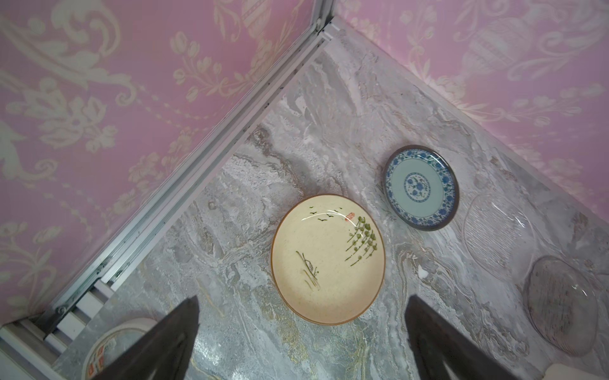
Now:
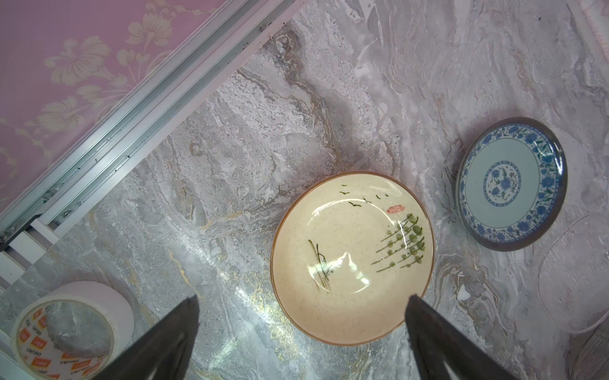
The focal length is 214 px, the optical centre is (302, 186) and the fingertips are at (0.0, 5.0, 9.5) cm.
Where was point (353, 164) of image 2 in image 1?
[315, 194]
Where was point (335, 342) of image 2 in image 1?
[330, 323]
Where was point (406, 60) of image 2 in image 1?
[332, 129]
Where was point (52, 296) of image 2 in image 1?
[108, 332]
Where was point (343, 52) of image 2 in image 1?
[294, 133]
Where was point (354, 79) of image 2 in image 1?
[304, 145]
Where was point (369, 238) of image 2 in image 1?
[338, 241]
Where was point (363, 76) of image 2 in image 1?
[309, 142]
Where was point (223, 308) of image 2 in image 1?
[241, 322]
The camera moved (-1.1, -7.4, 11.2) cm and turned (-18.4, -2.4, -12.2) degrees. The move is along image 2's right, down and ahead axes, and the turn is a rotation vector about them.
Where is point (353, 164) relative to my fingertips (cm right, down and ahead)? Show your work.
In image 1: (315, 194)
Lens distortion: small, but non-square pixels can throw off triangulation
Depth by eye ~ 24.6 cm
Right of the camera = (x - centre x) * depth / focal length = (353 - 302) * 24.6 / 214 = 5.9 cm
Down from the camera = (y - centre y) * depth / focal length = (164 - 186) * 24.6 / 214 = -2.5 cm
From the fingertips = (right, down, depth) - fingertips = (5.9, -2.5, 24.6) - (0.0, 5.0, 9.5) = (5.9, -7.5, 15.1) cm
Would closing now pinch that exact spot? no
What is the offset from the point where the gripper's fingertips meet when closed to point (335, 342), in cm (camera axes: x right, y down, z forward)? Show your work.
In image 1: (330, 323)
Lens distortion: small
Corrected for the turn = (330, 323) rotated by (18.4, 2.4, 12.2) degrees = (316, 244)
Parallax in y = 244 - 342 = -98 px
Pixels from centre = 244 - 186 = 58 px
Depth = (focal length * move down - pixels from centre * move ahead) / parallax = (214 * (-7.4) - 58 * 11.2) / (-98) = (-1583.6 - 649.6) / (-98) = -2233.2 / (-98) = 22.8 cm
Right of the camera ~ 3.6 cm
Down from the camera ~ 15.6 cm
From the fingertips = (right, down, depth) - fingertips = (3.6, 15.6, 22.8) - (0.0, 5.0, 9.5) = (3.6, 10.6, 13.3) cm
Would closing now pinch that exact spot? no
